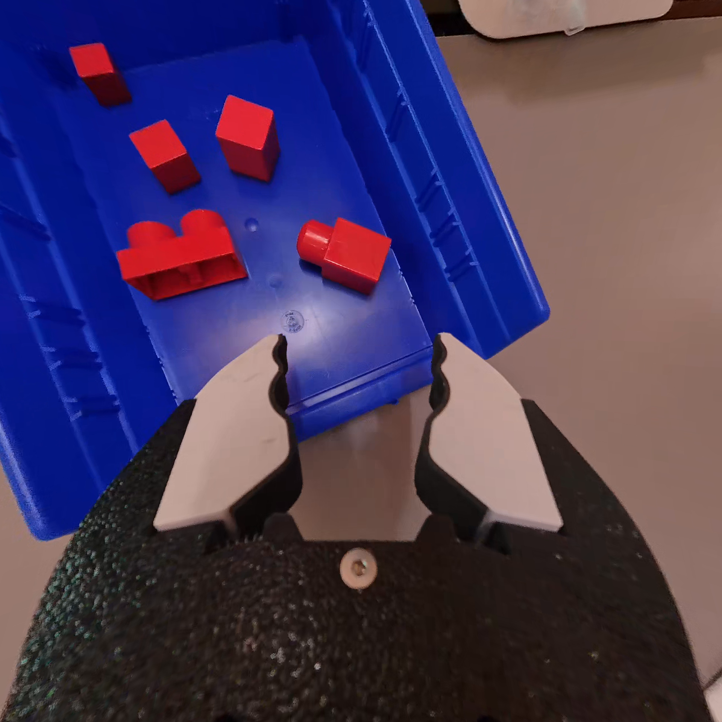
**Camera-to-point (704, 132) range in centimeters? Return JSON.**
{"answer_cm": 29.0}

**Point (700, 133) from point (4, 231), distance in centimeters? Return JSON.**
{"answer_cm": 52.9}

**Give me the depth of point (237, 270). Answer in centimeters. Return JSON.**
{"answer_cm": 20.9}

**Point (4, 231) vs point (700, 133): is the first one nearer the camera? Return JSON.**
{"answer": true}

